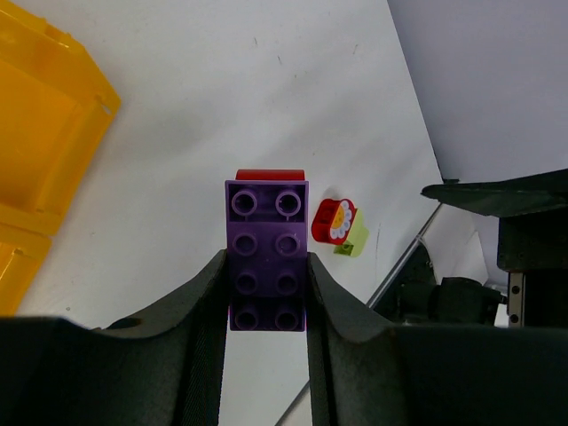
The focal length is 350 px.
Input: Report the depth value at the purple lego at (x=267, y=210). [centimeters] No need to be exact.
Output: about 13 centimeters
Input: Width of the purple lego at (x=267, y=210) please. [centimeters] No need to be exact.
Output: about 3 centimeters
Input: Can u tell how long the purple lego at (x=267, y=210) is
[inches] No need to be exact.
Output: about 2 inches
